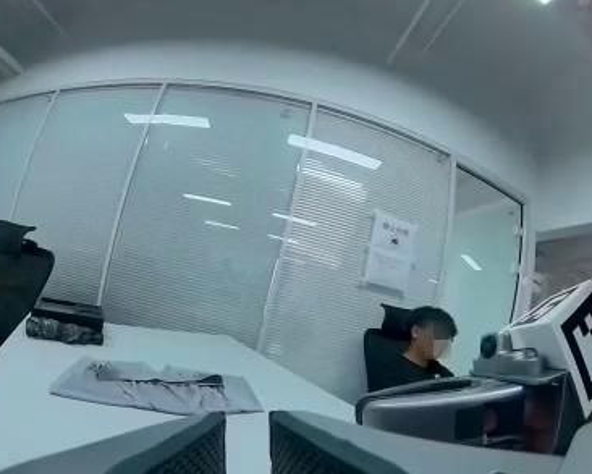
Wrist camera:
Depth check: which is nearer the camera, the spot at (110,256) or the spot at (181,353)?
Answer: In this photo, of the spot at (110,256) and the spot at (181,353), the one closer to the camera is the spot at (181,353).
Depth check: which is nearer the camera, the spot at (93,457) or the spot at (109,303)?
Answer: In this photo, of the spot at (93,457) and the spot at (109,303), the one closer to the camera is the spot at (93,457).
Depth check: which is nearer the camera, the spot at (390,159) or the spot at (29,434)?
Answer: In this photo, of the spot at (390,159) and the spot at (29,434), the one closer to the camera is the spot at (29,434).
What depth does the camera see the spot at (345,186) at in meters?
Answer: The camera is separated from the spot at (345,186) by 1.63 m.
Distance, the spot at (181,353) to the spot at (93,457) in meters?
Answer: The 3D distance between the spot at (181,353) and the spot at (93,457) comes to 0.88 m.
